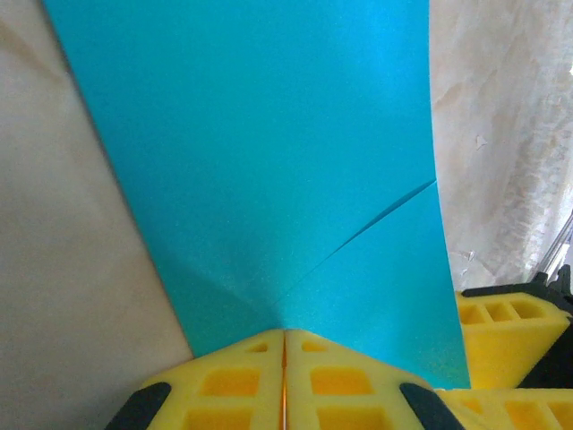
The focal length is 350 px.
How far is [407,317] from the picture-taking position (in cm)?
13.4

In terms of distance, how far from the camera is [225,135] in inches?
2.54

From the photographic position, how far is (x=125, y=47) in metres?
0.049

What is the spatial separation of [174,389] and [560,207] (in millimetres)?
498

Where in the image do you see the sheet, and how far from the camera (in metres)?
(269, 161), 0.074 metres

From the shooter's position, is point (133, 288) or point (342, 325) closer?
point (133, 288)

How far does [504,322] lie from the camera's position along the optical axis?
0.143 metres

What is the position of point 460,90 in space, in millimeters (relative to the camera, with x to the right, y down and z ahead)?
(68, -48, 132)

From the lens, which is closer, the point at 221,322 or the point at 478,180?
the point at 221,322

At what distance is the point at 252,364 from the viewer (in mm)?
72

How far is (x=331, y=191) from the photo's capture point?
0.090 m

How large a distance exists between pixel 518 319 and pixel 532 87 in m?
0.135

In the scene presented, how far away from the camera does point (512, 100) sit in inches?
7.05

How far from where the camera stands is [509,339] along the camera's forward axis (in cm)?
14.3

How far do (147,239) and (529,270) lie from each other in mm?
435

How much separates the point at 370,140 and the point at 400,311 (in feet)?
0.225

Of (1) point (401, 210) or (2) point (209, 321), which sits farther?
(1) point (401, 210)

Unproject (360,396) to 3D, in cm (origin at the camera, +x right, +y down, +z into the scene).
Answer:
(1.4, 3.1, 6.0)
